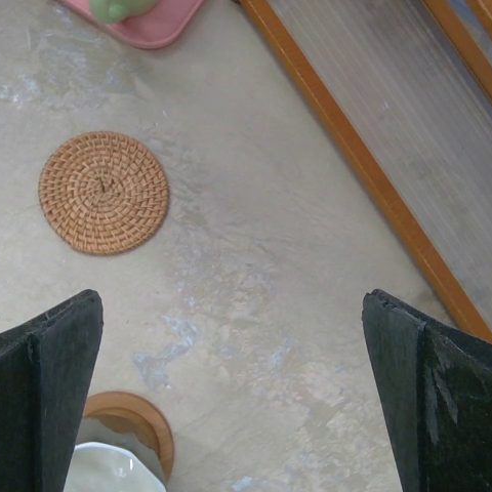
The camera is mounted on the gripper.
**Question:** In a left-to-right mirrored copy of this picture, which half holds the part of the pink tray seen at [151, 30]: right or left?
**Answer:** right

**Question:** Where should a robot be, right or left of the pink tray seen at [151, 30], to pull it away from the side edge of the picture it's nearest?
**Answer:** right

